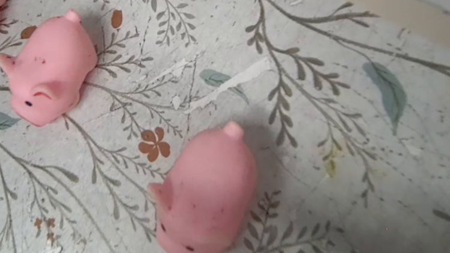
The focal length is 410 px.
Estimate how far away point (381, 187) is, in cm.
14.8
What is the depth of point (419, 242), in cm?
14.0
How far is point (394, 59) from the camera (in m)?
0.161
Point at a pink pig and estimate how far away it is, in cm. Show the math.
Position in the image: (206, 192)
Edge pixels: (162, 247), (248, 149)
Size in pixels = √((248 − 162)² + (247 − 149)²) = 130 px
Actual size ≈ 4.4 cm
Distance = focal length × actual size / size in pixels = 410 × 4.4 / 130 = 13.9 cm
